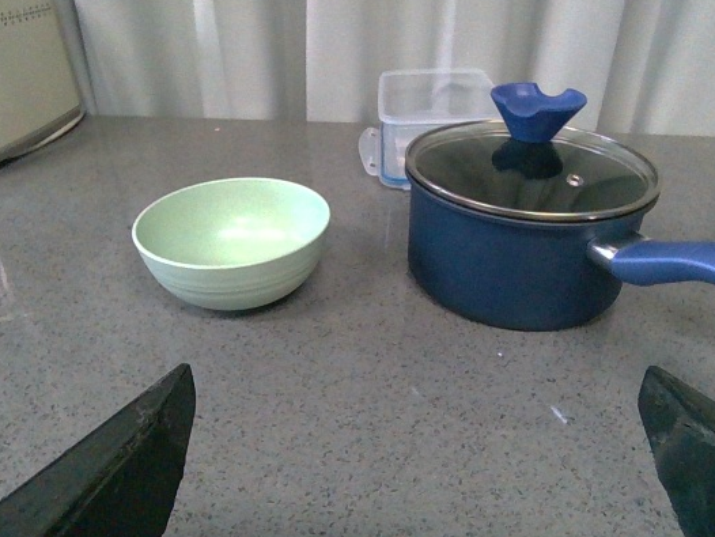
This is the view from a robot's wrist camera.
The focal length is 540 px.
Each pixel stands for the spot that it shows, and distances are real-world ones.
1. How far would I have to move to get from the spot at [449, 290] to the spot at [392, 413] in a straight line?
104 millimetres.
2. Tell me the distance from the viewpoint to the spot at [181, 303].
383 millimetres.
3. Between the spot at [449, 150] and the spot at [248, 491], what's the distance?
262 millimetres.
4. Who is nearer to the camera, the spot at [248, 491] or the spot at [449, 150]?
The spot at [248, 491].
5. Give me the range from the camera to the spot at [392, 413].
295 millimetres.
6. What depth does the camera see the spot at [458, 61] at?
680 millimetres.
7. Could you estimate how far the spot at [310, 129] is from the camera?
715 millimetres.
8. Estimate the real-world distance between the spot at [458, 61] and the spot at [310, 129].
209 millimetres.
